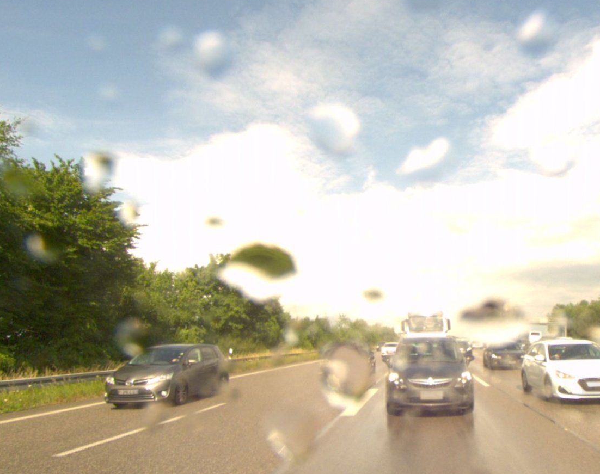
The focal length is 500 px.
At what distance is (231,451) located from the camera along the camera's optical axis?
7.44m

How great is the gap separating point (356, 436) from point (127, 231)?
16356 millimetres

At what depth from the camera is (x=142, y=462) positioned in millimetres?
7079

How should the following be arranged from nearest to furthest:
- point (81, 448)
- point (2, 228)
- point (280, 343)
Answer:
1. point (81, 448)
2. point (2, 228)
3. point (280, 343)

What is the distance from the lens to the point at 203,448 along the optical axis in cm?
784

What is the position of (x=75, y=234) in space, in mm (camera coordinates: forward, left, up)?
(21318, 8217, -173)

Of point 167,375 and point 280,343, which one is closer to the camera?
point 167,375

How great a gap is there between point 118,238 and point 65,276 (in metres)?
2.48

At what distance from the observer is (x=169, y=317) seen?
96.4 ft

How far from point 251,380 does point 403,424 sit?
14.4 m

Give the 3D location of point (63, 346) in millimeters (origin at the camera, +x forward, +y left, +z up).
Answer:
(21333, 9133, -4528)

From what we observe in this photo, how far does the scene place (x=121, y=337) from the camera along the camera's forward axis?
83.6 feet

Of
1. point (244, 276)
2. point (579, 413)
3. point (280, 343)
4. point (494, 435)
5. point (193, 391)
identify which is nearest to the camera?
point (494, 435)

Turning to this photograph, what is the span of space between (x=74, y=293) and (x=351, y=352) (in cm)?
1188

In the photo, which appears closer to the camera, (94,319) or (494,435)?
(494,435)

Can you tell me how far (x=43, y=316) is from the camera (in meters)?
20.9

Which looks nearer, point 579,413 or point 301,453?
point 301,453

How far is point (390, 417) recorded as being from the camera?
977 cm

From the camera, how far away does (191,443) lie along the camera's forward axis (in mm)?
8262

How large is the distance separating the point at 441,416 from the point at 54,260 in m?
15.9

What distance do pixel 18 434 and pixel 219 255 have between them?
32.3 m

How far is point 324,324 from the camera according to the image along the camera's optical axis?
7481 cm

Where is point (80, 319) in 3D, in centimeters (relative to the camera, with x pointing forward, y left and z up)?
(2252, 886, -361)
